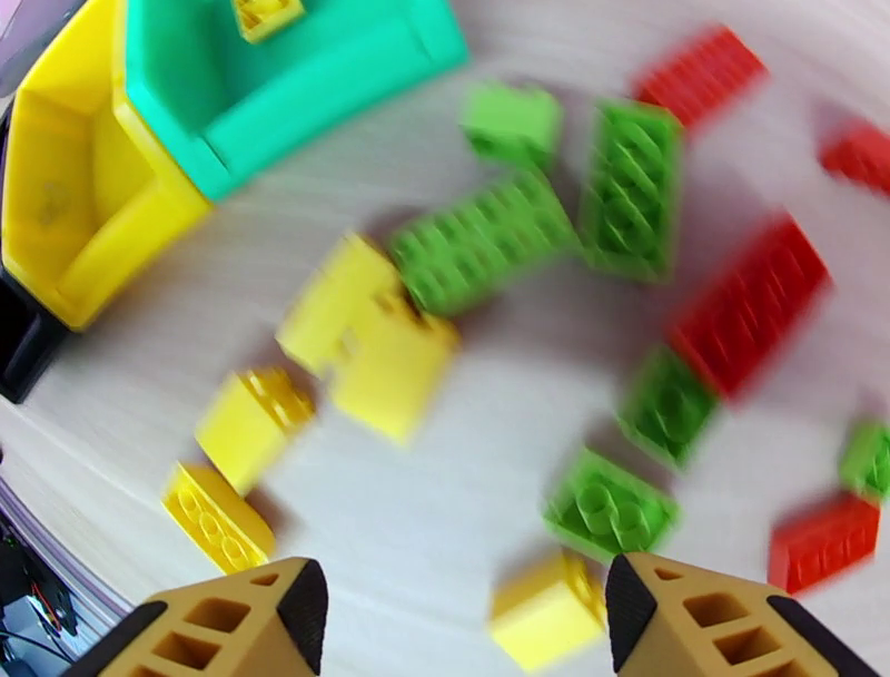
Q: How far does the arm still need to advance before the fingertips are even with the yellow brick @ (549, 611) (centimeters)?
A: Approx. 3.5 centimeters.
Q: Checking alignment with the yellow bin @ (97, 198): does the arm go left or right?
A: Left.
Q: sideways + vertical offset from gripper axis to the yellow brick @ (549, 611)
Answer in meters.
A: Right 0.032 meters, then down 0.074 meters.
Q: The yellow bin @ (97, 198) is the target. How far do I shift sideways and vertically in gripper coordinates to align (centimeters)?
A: Left 23.3 centimeters, then up 7.3 centimeters.
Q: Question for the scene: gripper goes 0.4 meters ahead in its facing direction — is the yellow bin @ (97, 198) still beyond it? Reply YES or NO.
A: NO.
